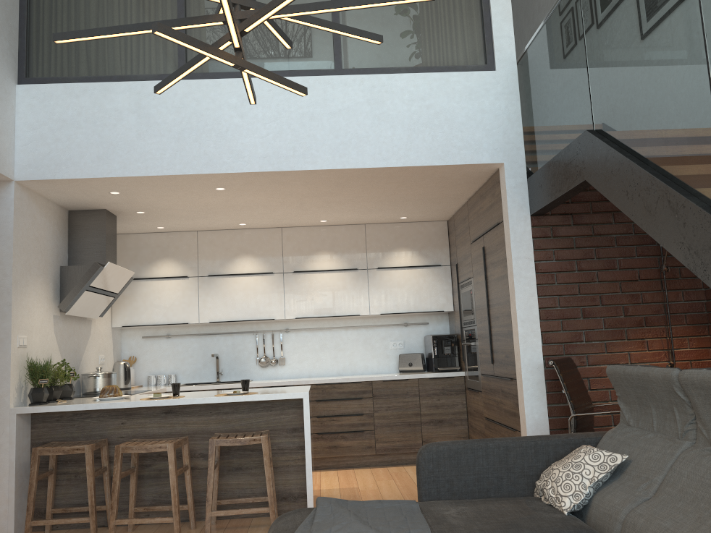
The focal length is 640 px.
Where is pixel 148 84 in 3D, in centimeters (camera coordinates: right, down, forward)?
(-148, -131, 458)

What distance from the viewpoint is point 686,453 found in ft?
8.00

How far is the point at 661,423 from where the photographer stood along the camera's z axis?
274cm

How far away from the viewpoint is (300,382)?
613cm

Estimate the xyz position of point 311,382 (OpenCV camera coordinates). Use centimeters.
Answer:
(-42, 111, 614)

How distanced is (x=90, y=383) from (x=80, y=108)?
7.46 feet

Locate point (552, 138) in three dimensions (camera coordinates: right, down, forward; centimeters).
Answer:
(129, -84, 422)

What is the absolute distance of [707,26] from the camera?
2.54 meters

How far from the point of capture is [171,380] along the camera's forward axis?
258 inches

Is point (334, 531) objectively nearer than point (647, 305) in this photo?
Yes

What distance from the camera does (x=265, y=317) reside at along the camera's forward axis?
255 inches

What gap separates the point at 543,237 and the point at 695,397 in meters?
2.27

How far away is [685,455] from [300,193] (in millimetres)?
3516

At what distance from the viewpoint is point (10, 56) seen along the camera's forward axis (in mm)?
4458

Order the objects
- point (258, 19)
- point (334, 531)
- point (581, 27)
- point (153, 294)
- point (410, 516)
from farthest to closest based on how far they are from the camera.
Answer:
1. point (153, 294)
2. point (581, 27)
3. point (410, 516)
4. point (334, 531)
5. point (258, 19)

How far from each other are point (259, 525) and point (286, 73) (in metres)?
3.15

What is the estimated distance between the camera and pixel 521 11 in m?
8.17

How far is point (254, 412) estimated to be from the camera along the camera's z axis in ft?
14.9

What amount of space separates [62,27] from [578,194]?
12.9 ft

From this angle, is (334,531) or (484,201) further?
(484,201)

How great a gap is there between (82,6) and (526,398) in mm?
4252

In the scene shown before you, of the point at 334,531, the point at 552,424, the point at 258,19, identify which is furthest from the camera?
the point at 552,424

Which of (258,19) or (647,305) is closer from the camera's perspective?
(258,19)
